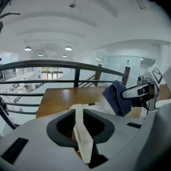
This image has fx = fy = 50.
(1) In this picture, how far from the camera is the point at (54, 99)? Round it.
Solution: 32 centimeters
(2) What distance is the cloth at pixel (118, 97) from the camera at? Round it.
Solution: 16 centimeters
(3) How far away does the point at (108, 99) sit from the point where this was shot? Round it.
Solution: 18 centimeters
